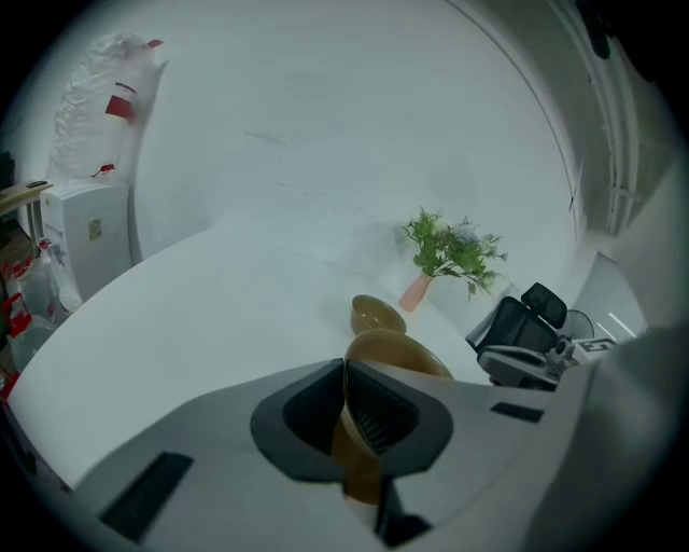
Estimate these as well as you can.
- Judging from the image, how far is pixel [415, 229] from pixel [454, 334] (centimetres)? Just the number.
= 40.4
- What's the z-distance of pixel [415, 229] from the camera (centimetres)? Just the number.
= 45.8
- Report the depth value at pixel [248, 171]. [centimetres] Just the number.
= 38.4
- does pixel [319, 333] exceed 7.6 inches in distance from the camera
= yes
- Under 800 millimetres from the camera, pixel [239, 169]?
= yes
